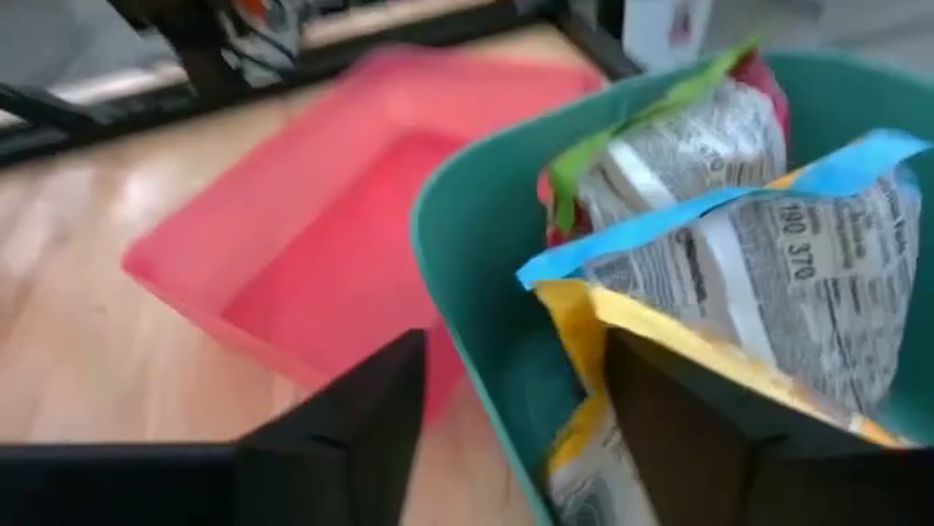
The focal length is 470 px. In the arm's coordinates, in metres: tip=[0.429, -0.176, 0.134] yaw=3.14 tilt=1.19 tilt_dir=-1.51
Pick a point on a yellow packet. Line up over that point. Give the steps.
Yellow packet: at (585, 333)
Where the gripper would land: (528, 448)
Gap right in the picture: about 0.017 m
Gap up in the picture: about 0.001 m
Picture right, in the arm's axes = (cos(yaw), sin(yaw)) = (cos(3.14), sin(3.14)) = (-1.000, 0.002)
Picture up, in the arm's axes = (-sin(yaw), cos(yaw)) = (-0.002, -1.000)
Move = gap right * picture right + gap up * picture up = 0.017 * (-1.000, 0.002) + 0.001 * (-0.002, -1.000) = (-0.017, -0.001) m
New position = tip + move = (0.429, -0.176) + (-0.017, -0.001) = (0.412, -0.177) m
Distance to move = sqrt((-0.017)^2 + (-0.001)^2) = 0.017 m
Already lined up (within 0.02 m)? 0.017 < 0.02, so yes
